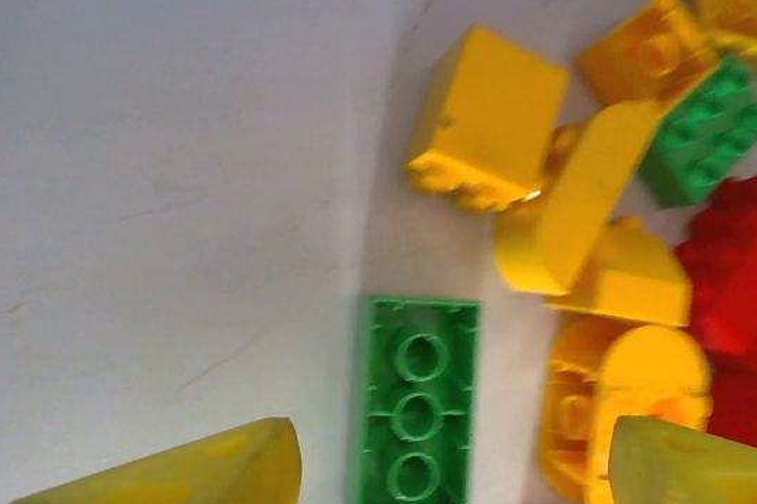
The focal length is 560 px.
For the green lego located at (702, 138) versus the green block located at (408, 476) in the camera frame, the vertical direction is up.
compared to the green lego located at (702, 138), the green block located at (408, 476) is more to the left in this shot.
